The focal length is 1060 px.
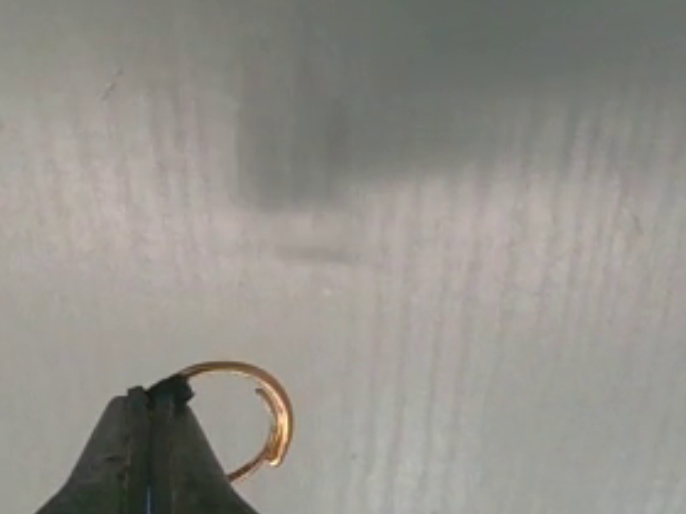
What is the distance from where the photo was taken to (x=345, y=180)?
16.2 centimetres

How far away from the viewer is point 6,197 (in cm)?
17.4

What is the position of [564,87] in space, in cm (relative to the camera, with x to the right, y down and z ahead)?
(2.9, -2.3, 14.9)

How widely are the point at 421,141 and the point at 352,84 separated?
0.042ft

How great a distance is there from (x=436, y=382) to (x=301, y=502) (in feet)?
0.131

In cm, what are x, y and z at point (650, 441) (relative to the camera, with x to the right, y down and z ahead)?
(4.8, 3.0, 17.8)

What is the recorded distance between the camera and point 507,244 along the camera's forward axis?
164 millimetres

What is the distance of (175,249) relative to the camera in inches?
6.84

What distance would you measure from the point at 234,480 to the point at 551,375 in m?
0.063

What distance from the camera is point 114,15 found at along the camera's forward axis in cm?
15.3

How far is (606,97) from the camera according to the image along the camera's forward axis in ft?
0.490

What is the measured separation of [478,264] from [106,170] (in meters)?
0.060

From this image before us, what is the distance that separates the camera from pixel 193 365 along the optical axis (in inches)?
7.31

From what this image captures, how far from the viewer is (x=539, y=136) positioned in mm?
154

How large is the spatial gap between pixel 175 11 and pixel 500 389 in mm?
79

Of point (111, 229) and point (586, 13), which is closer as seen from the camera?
point (586, 13)

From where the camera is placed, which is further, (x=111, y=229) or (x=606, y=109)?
(x=111, y=229)

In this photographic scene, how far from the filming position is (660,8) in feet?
0.467

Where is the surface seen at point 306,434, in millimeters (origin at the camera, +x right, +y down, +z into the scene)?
(-7, 32, 190)
